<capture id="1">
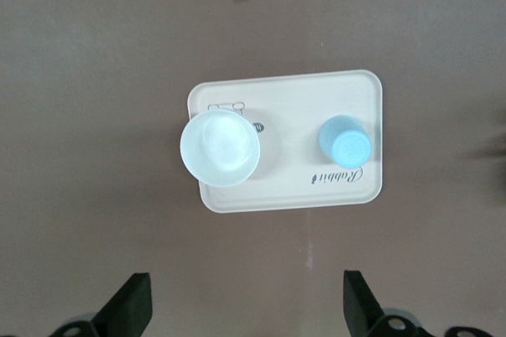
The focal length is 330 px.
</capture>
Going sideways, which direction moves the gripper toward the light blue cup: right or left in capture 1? right
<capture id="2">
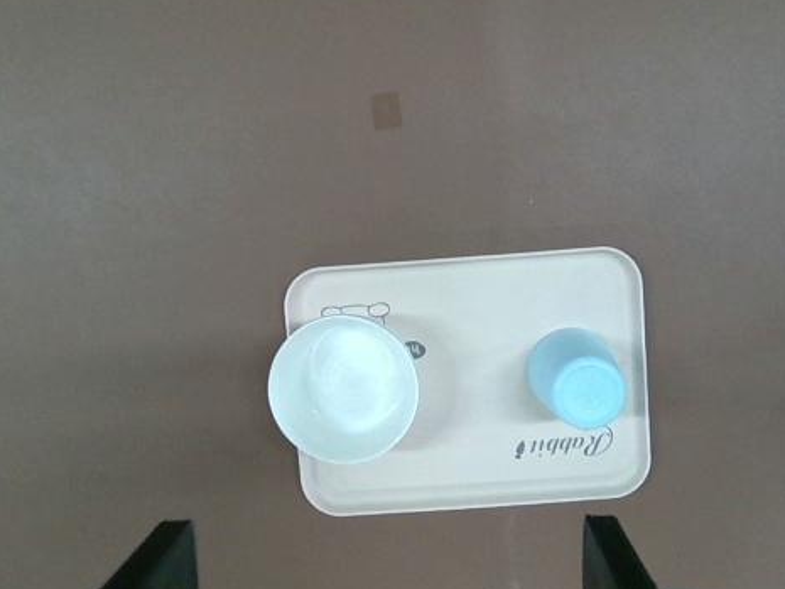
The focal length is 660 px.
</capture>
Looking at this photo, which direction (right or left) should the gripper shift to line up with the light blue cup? right
